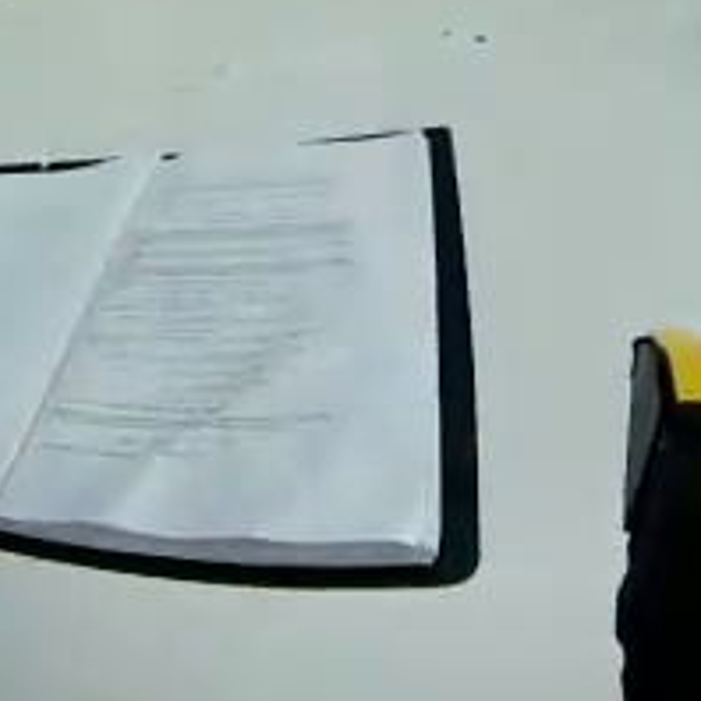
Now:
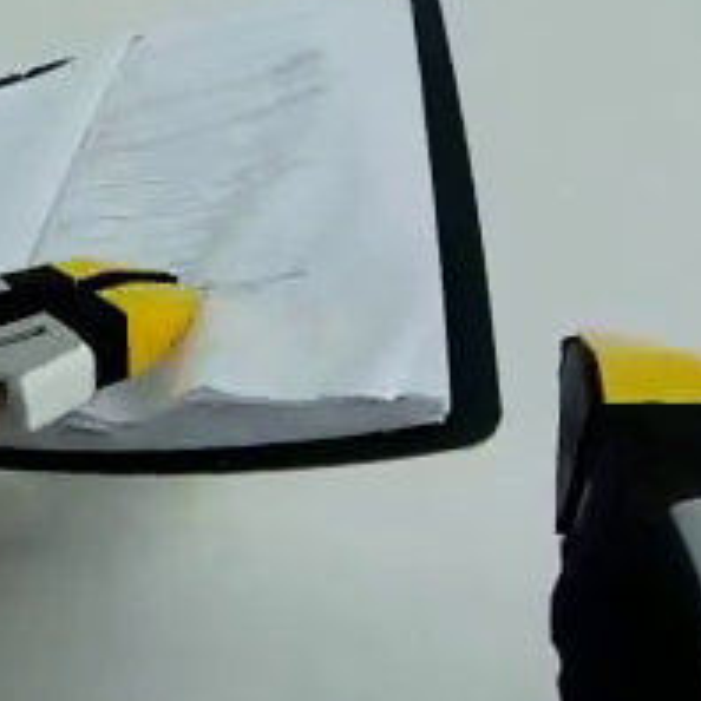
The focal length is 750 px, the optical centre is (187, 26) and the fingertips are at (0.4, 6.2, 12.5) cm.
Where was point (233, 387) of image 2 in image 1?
[239, 513]
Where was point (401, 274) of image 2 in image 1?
[402, 430]
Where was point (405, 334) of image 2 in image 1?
[402, 484]
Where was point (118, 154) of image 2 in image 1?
[146, 275]
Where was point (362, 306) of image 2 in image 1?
[364, 454]
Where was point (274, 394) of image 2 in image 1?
[278, 524]
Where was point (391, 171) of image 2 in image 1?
[399, 334]
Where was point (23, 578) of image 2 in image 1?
[27, 648]
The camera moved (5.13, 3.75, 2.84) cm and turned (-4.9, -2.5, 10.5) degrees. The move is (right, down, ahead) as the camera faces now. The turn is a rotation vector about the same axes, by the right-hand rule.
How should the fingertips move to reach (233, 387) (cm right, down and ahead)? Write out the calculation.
Match in image 1: (239, 513)
Lens distortion: too large to triangulate
Depth by eye ~ 22.2 cm
Right of the camera ~ 1.5 cm
Down from the camera ~ 11.7 cm
Offset = (right, down, depth) - fingertips = (1.5, 11.7, 22.2) - (0.4, 6.2, 12.5) = (1.1, 5.5, 9.7) cm
Would closing now pinch that exact spot? no
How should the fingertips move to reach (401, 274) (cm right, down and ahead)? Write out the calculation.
Match in image 1: (402, 430)
Lens distortion: too large to triangulate
Depth by eye ~ 23.6 cm
Right of the camera ~ 7.2 cm
Down from the camera ~ 8.4 cm
Offset = (right, down, depth) - fingertips = (7.2, 8.4, 23.6) - (0.4, 6.2, 12.5) = (6.8, 2.2, 11.1) cm
Would closing now pinch that exact spot? no
